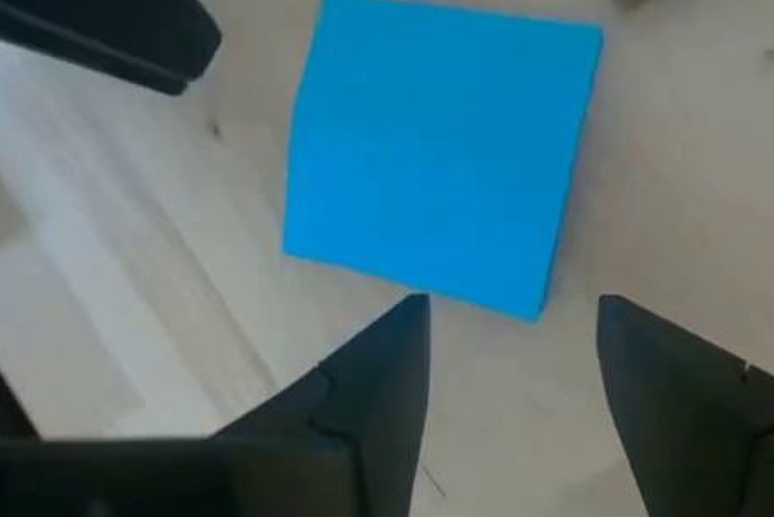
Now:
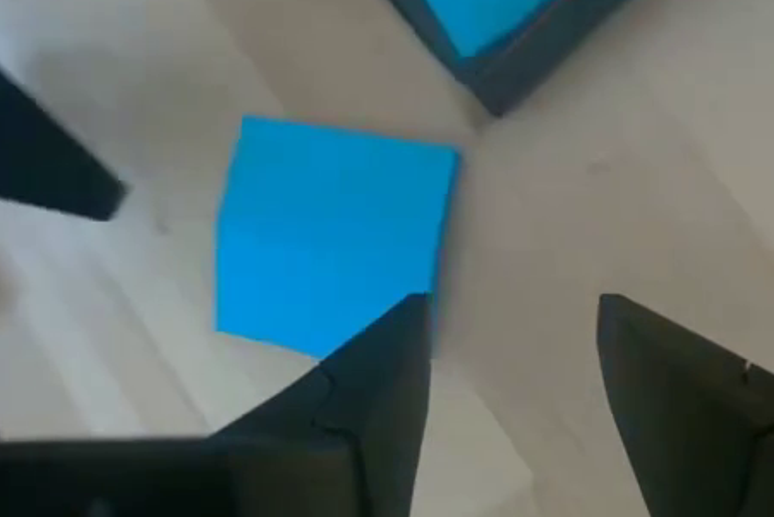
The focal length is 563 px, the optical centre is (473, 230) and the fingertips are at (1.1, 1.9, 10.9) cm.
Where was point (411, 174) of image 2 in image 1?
[545, 58]
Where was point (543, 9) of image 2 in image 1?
out of view
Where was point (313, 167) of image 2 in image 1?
[415, 51]
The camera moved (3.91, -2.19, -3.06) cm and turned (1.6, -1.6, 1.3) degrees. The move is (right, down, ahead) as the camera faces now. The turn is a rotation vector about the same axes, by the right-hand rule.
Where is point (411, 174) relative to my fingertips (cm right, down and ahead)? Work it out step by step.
Match in image 1: (545, 58)
Lens distortion: small
Without the rotation = (545, 58) rotated by (-1.6, 1.6, -1.3) degrees = (557, 73)
Shift in x = 557 - 411 = 146 px
Pixels from centre = 557 - 473 = 84 px
Depth = (focal length * move right - pixels from centre * move ahead) / shift = (563 * 3.91 - 84 * (-3.06)) / 146 = (2201.33 - (-257.04)) / 146 = 2458.37 / 146 = 16.8 cm
Right of the camera = (x - centre x) * depth / focal length = (411 - 473) * 16.8 / 563 = -1.9 cm
Down from the camera = (y - centre y) * depth / focal length = (174 - 230) * 16.8 / 563 = -1.7 cm
Offset = (right, down, depth) - fingertips = (-1.9, -1.7, 16.8) - (1.1, 1.9, 10.9) = (-3.0, -3.6, 5.9) cm
If I closed now, would that point be between the fingertips? no
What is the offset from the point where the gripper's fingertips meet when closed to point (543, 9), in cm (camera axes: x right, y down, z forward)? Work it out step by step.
Match in image 1: out of view, so can't triangulate
Estimated depth: about 15.5 cm
Right of the camera = (x - centre x) * depth / focal length = (543 - 473) * 15.5 / 563 = 1.9 cm
Down from the camera = (y - centre y) * depth / focal length = (9 - 230) * 15.5 / 563 = -6.1 cm
Offset = (right, down, depth) - fingertips = (1.9, -6.1, 15.5) - (1.1, 1.9, 10.9) = (0.8, -8.0, 4.6) cm
If I closed now, would that point be between the fingertips? no
